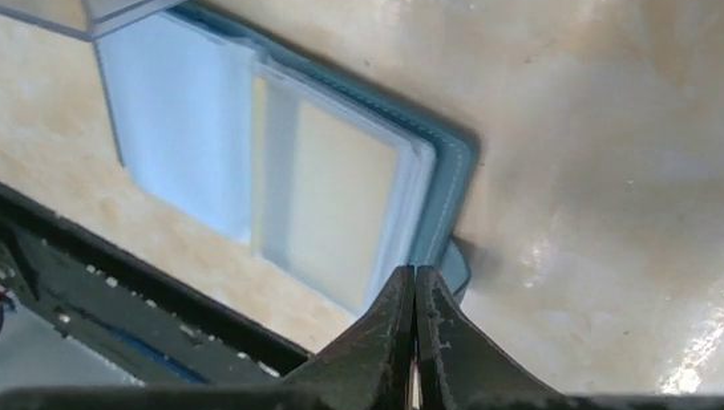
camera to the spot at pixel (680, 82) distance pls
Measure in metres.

0.121

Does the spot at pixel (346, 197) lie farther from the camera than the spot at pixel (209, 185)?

No

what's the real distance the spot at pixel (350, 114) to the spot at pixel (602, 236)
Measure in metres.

0.081

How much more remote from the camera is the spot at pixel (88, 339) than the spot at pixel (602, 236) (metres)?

0.310

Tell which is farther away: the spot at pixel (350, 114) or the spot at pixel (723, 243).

spot at pixel (350, 114)

